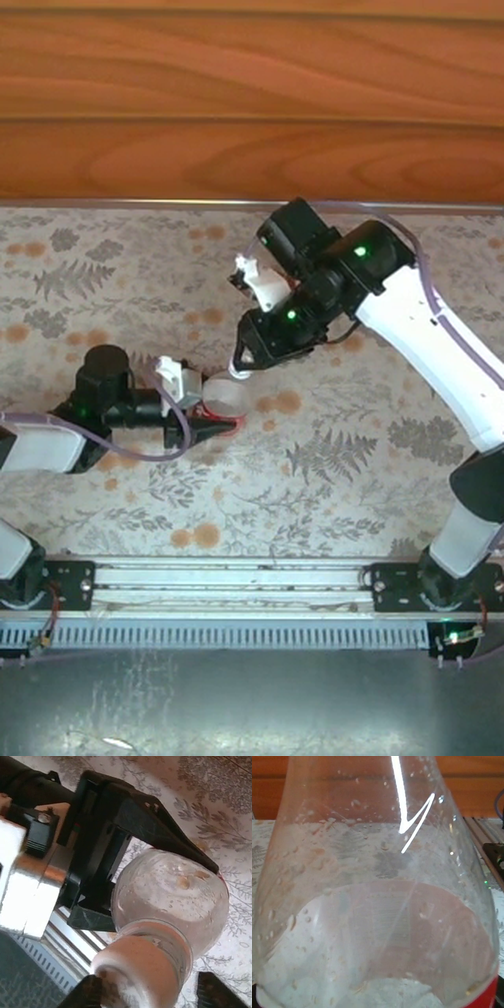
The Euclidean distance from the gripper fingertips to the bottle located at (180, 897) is 6.0 centimetres.
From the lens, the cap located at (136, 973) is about 8.9 centimetres away.
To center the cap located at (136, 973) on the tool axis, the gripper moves 0.4 centimetres left and 0.9 centimetres up.
